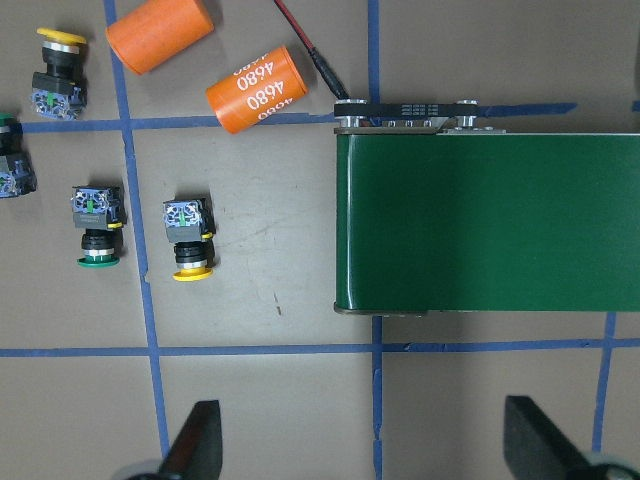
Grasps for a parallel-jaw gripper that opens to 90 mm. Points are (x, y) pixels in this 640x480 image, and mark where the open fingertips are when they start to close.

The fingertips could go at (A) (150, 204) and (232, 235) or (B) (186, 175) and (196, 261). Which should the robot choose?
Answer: A

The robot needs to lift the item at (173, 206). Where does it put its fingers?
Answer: [[165, 242], [226, 232]]

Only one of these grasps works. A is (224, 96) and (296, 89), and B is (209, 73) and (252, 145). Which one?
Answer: B

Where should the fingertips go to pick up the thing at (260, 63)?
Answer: [[241, 59], [277, 126]]

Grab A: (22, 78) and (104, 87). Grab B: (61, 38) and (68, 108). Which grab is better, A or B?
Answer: A

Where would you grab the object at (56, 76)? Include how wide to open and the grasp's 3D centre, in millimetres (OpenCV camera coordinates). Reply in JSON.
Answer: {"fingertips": [[32, 69], [97, 79]], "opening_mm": 62, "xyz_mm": [-241, -157, 432]}

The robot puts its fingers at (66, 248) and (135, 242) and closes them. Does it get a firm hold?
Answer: Yes

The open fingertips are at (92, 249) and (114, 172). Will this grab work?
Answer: No

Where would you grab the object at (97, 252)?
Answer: [[68, 229], [143, 228]]

